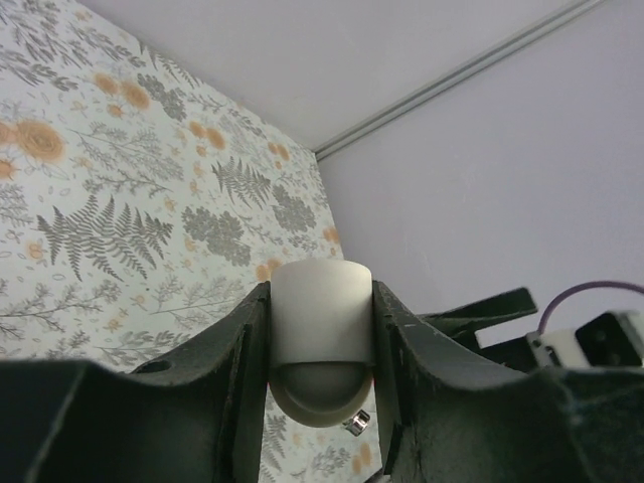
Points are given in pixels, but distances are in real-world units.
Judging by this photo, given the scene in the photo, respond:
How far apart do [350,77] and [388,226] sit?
0.337m

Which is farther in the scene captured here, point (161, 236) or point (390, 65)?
point (390, 65)

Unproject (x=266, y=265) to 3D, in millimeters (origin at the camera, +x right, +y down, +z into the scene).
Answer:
(-100, 37, 641)

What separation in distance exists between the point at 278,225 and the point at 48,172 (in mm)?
381

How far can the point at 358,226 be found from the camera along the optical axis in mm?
962

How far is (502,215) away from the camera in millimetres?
806

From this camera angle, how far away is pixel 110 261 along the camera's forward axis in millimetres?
410

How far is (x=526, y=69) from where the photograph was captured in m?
0.822

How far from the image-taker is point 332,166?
1.023 meters

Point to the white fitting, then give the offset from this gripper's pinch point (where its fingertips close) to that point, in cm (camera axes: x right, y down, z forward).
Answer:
(322, 312), offset (0.0, 0.2, -2.6)

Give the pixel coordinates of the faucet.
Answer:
(354, 424)

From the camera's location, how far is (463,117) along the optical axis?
87.4 centimetres

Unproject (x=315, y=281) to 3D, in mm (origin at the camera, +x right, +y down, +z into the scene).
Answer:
(-4, 12, 126)

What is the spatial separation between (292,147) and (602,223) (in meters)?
0.640

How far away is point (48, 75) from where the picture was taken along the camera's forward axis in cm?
43.0

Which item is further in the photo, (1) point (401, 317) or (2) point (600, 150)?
(2) point (600, 150)

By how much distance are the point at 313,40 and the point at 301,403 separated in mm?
697

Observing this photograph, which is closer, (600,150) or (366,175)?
(600,150)

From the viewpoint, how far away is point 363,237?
95.0 centimetres
